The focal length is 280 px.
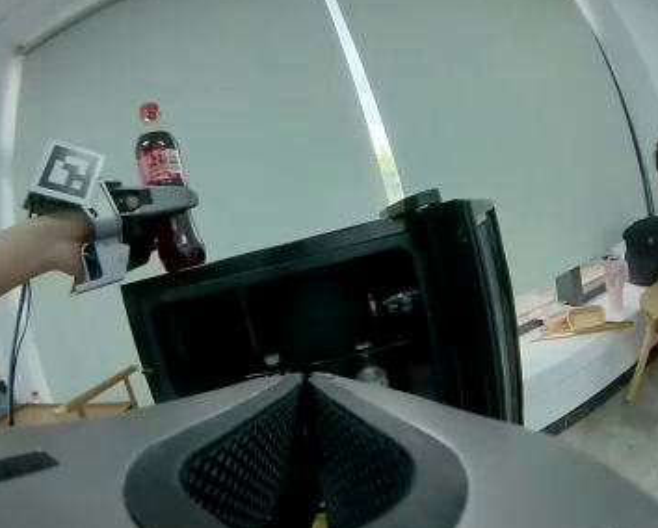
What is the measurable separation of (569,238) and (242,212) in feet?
4.990

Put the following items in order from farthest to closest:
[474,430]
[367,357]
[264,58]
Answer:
[264,58]
[367,357]
[474,430]

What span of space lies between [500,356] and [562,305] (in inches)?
54.01

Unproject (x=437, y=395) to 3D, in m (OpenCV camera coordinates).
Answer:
(0.135, 0.164, 0.330)

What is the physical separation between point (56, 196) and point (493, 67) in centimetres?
163.9

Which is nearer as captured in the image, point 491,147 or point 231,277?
point 231,277

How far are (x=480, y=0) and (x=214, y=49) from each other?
1.431 m

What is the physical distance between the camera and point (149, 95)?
94.1cm

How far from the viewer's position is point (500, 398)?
10.23 inches

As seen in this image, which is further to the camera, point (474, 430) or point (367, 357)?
point (367, 357)

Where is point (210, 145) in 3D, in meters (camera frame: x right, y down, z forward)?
(-0.467, -0.462, 0.989)

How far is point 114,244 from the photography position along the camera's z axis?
0.264 m

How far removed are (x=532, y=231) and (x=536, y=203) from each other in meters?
0.132

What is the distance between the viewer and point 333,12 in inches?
38.58

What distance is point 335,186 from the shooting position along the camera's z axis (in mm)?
1046

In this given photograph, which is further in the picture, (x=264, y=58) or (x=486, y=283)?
(x=264, y=58)

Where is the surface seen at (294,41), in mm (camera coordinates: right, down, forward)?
(-137, -951, 980)

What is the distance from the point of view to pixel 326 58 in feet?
3.278

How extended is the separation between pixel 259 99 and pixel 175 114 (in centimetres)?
36.2

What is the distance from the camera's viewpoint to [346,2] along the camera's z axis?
3.218 ft

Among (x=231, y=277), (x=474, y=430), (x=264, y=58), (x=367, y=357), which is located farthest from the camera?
(x=264, y=58)

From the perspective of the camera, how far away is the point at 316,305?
24.38 inches

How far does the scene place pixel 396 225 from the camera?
30.2 cm
